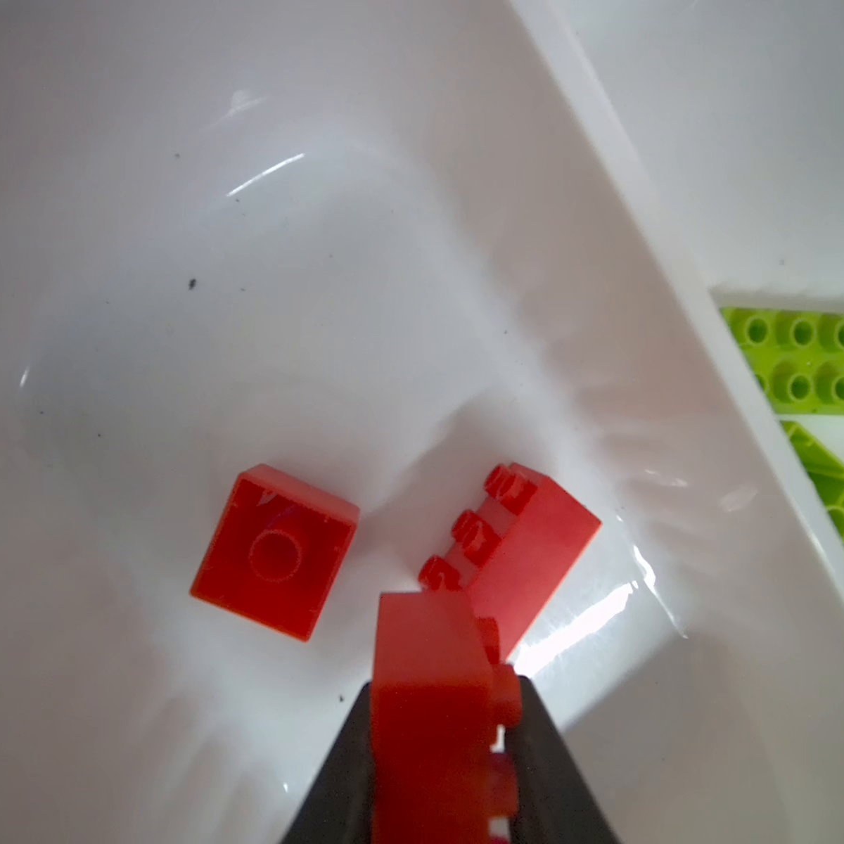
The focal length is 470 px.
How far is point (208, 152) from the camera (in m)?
0.119
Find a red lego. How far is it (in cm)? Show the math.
Pixel: (286, 525)
Edges: (218, 525), (336, 575)
Size in the image = sqrt((336 - 218)^2 + (575 - 525)^2) = 128 px
True size ≈ 3.1 cm
Distance = focal length * true size / size in the image = 470 * 3.1 / 128 = 11.4 cm
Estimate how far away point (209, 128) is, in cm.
11.4
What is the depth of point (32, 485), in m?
0.126
